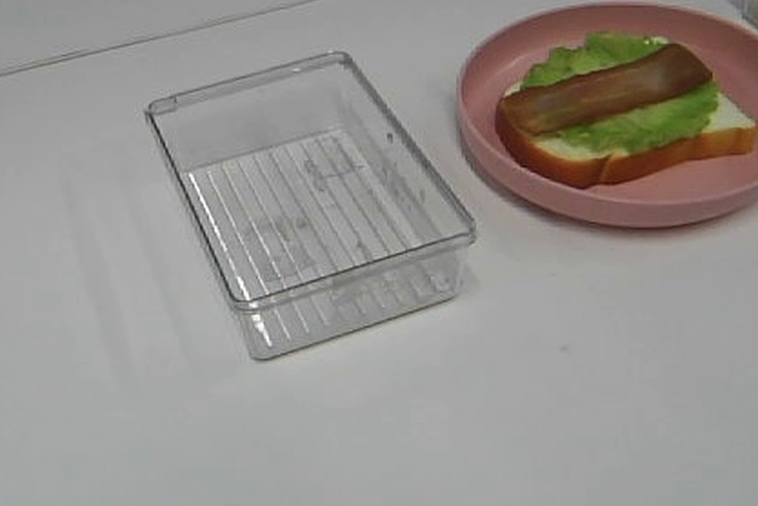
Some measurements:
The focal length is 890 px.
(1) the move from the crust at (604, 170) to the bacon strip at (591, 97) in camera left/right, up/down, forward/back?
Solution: left: 0.1 in, up: 1.9 in and forward: 0.8 in
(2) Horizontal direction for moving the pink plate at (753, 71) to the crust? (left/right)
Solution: left
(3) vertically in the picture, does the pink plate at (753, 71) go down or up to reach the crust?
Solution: down
